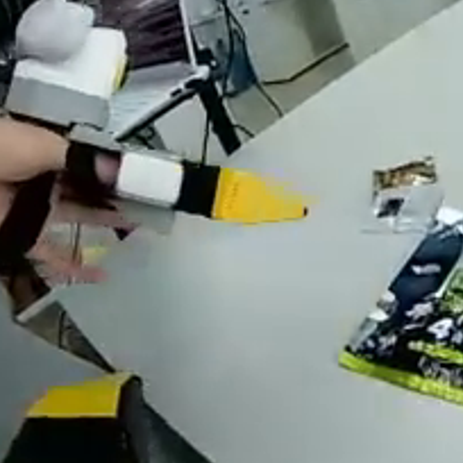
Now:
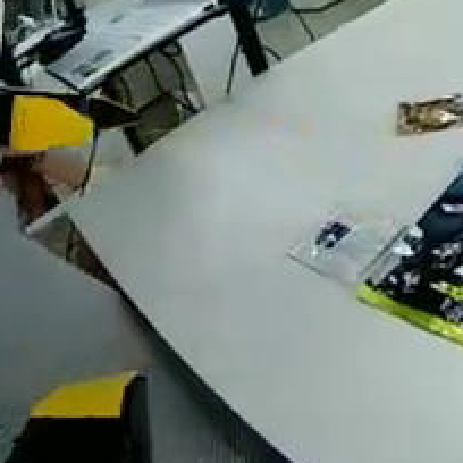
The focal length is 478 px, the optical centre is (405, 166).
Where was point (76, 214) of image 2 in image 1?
[66, 301]
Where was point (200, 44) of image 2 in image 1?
[173, 127]
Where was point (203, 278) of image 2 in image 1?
[192, 356]
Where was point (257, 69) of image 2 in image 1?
[230, 147]
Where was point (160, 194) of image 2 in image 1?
[145, 278]
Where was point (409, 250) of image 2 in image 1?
[383, 315]
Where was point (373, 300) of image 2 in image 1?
[353, 365]
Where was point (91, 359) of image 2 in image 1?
hidden
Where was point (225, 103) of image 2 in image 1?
hidden
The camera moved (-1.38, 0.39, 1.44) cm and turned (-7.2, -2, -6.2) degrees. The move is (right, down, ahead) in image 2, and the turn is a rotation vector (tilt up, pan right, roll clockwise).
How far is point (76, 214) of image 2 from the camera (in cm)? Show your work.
In image 1: (66, 301)
Lens distortion: too large to triangulate
Depth by eye ~ 45.4 cm
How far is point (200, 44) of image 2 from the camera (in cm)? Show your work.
In image 1: (173, 127)
Lens distortion: too large to triangulate
Depth by eye ~ 195.9 cm
